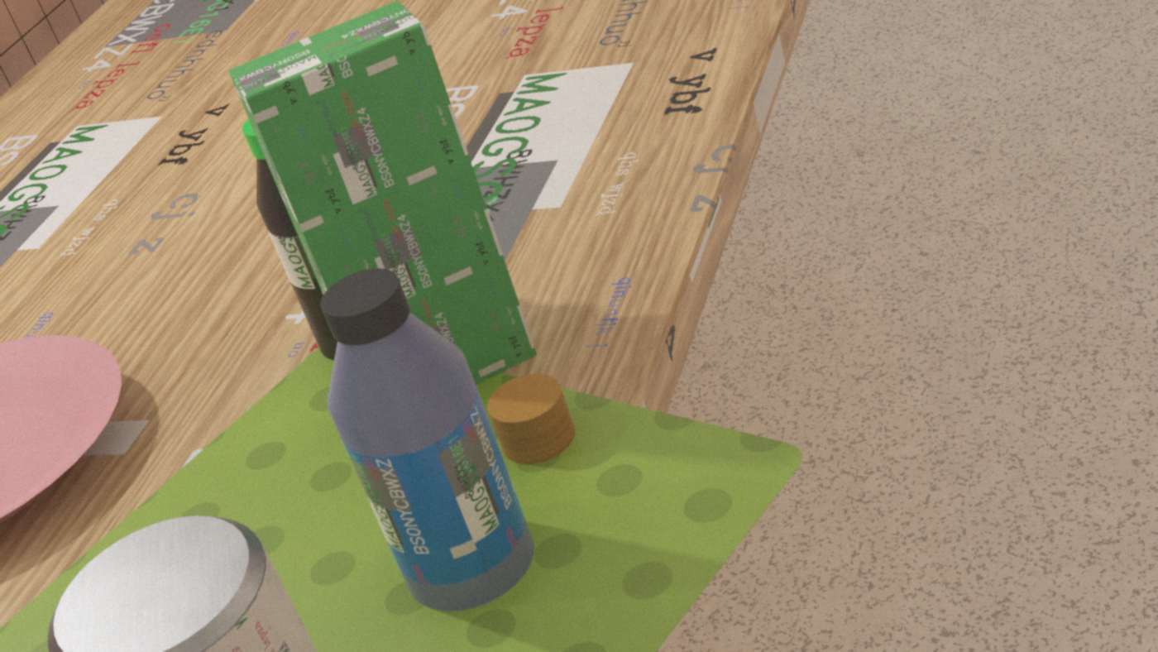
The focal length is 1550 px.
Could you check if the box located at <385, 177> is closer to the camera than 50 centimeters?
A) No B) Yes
A
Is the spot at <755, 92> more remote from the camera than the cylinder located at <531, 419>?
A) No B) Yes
B
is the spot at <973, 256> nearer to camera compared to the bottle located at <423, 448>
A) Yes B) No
B
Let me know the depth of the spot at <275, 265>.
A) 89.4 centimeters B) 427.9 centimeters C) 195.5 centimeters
A
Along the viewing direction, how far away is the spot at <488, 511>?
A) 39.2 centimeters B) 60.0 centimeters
B
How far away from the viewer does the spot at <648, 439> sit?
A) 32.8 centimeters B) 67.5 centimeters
B
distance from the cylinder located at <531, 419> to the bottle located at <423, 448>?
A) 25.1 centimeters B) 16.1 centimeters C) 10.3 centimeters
C
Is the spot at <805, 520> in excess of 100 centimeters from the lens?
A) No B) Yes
B
